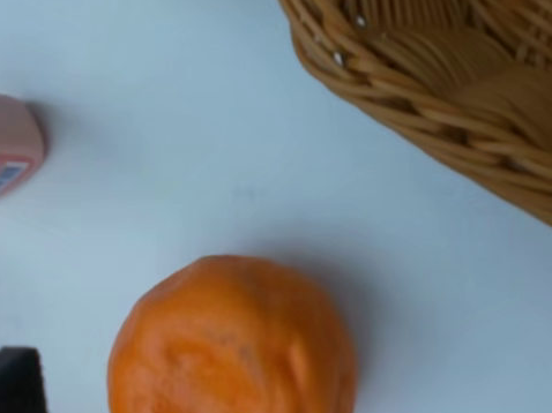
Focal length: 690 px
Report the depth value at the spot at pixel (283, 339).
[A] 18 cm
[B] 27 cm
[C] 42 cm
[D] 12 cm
A
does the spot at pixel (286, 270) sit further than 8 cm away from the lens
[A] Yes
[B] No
A
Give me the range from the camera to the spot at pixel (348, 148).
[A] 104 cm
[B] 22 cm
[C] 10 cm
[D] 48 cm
B
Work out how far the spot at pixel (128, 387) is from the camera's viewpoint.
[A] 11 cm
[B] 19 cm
B
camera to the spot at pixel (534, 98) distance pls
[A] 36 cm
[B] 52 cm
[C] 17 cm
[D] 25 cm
C
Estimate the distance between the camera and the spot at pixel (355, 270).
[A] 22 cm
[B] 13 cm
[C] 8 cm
A
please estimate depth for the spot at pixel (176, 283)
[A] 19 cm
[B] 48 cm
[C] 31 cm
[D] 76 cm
A
